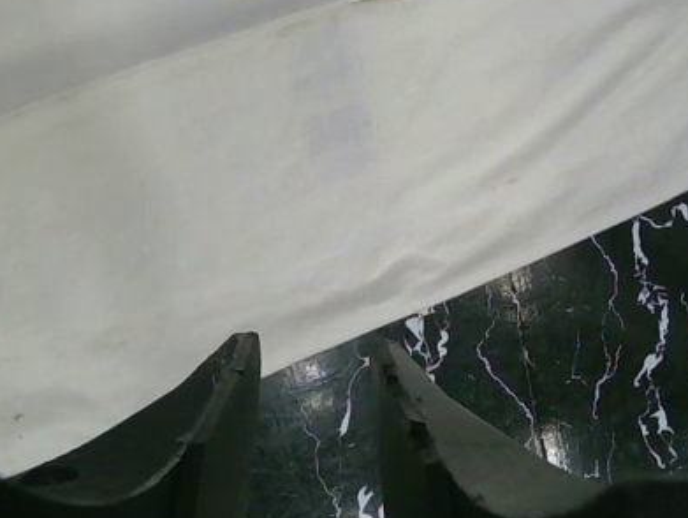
i need the depth for the surface at (55,254)
[centimeters] Use a full sentence.
Seen from the camera, the surface at (55,254) lies at a depth of 26.4 centimeters.
Report the depth value at the surface at (641,124). [centimeters] Use a full sentence.
The surface at (641,124) sits 33.9 centimeters from the camera.
The surface at (629,436) — depth? [centimeters] Use a full sentence.
The distance from the camera to the surface at (629,436) is 39.3 centimeters.
Does the surface at (139,51) fall at a range of less than 12 centimeters from the camera?
no
In terms of depth, which comes first from the camera: the surface at (226,467) or the surface at (651,377)? Use a full sentence.
From the camera's viewpoint, the closer of the surface at (226,467) and the surface at (651,377) is the surface at (226,467).
How far are the surface at (641,124) and the surface at (226,467) from each other? [centimeters] Use a full sentence.
The actual distance between the surface at (641,124) and the surface at (226,467) is close to 31.3 centimeters.
